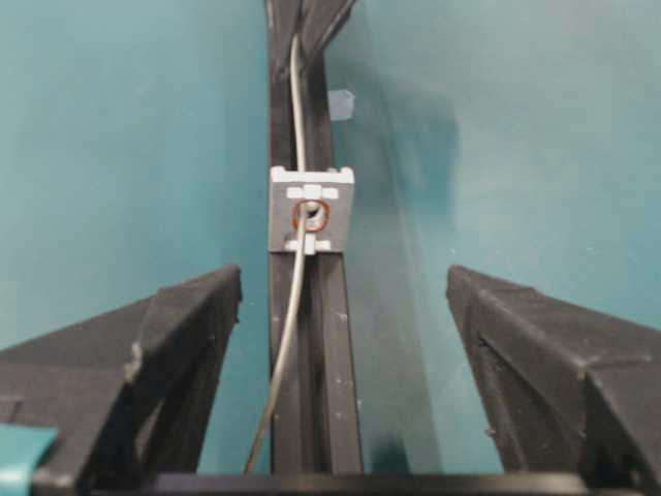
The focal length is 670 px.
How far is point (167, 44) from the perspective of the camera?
0.281 m

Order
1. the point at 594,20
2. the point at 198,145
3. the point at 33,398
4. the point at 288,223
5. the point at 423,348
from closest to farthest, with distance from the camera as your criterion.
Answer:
the point at 33,398 < the point at 288,223 < the point at 423,348 < the point at 198,145 < the point at 594,20

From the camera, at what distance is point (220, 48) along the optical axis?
0.929ft

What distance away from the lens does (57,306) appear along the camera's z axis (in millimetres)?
201

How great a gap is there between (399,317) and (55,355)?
0.137 m

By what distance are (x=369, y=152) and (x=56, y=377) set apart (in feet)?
0.621

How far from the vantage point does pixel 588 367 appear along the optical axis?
0.085 metres

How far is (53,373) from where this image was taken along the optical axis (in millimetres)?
81

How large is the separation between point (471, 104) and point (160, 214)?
135mm

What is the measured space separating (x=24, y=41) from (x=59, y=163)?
74mm

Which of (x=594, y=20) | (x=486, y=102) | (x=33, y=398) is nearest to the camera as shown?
(x=33, y=398)

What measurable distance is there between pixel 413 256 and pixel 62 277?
112mm

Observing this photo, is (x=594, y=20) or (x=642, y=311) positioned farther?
(x=594, y=20)

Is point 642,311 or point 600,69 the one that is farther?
point 600,69

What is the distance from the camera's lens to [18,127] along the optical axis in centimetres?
24.5

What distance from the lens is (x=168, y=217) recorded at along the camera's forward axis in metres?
0.225

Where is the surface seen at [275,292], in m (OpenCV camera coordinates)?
(-0.013, 0.009, 0.167)

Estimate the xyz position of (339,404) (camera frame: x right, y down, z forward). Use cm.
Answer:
(0.3, 3.3, 14.9)

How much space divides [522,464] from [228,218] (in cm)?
13.6

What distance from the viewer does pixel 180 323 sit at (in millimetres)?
102

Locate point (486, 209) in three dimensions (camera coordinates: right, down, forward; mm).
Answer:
(58, -18, 241)

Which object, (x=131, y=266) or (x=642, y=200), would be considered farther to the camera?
(x=642, y=200)

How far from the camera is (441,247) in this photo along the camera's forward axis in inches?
9.01
